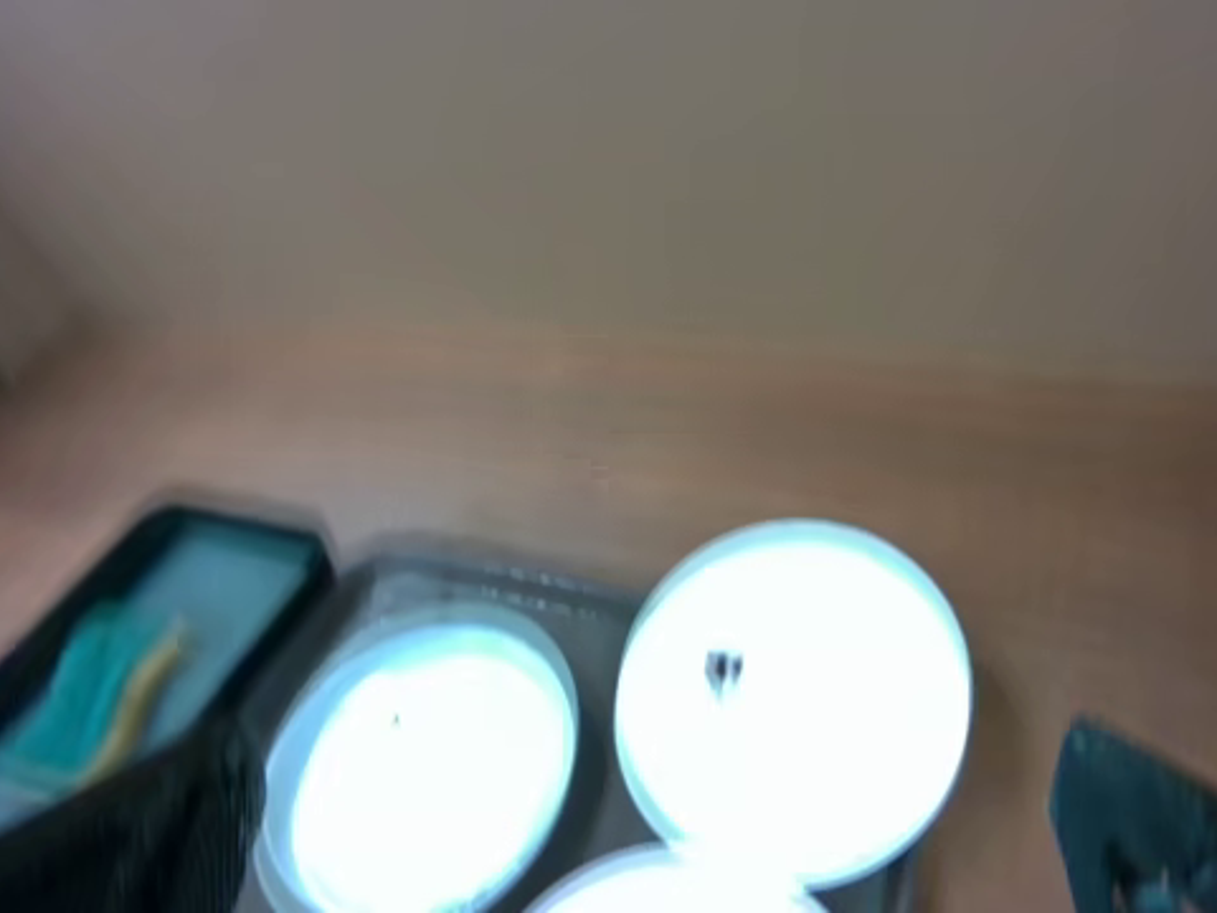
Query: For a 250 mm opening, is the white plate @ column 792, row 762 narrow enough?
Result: Yes
